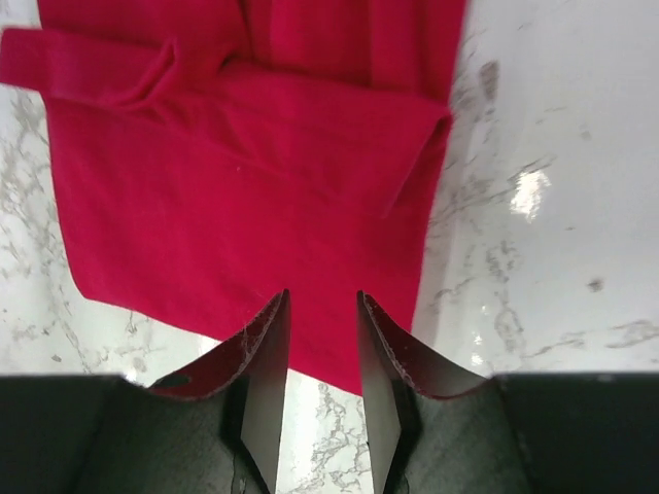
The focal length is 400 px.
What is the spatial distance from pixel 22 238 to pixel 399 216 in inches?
10.96

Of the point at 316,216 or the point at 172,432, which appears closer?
the point at 172,432

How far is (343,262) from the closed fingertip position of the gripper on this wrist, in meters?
0.049

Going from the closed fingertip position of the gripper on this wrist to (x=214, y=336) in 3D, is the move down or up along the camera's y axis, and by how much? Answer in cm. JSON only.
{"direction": "down", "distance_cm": 3.2}

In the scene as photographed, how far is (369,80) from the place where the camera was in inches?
6.37

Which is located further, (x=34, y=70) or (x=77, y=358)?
(x=77, y=358)

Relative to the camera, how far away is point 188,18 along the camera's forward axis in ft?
0.577

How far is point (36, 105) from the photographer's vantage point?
0.242m

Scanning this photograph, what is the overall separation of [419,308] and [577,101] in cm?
10.9

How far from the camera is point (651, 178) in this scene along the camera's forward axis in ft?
0.486

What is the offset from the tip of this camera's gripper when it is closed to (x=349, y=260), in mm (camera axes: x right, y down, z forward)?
(12, -15, 45)

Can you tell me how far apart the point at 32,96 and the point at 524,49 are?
26.8 cm

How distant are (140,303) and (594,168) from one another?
0.817ft

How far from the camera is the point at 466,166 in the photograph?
0.169 meters

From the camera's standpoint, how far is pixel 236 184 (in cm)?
19.8

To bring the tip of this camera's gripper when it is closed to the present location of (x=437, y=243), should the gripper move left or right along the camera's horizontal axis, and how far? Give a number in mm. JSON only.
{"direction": "right", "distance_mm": 52}

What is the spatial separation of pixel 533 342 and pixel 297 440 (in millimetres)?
161

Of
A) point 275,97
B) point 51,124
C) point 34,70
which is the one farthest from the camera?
point 51,124

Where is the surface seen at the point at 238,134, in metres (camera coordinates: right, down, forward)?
(-0.041, -0.053, 0.187)

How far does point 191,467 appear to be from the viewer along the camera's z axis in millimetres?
52

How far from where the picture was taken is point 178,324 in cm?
24.6

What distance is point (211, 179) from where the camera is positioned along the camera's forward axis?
0.662ft

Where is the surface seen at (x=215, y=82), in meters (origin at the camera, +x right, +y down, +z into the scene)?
(-0.050, -0.074, 0.180)

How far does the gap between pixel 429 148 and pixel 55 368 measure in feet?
1.155

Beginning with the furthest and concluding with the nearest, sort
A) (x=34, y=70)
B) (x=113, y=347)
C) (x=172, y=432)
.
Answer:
(x=113, y=347)
(x=34, y=70)
(x=172, y=432)

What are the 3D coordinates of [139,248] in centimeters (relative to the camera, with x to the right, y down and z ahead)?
(-11.0, 0.0, 23.6)

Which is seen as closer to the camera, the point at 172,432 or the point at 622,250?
the point at 172,432
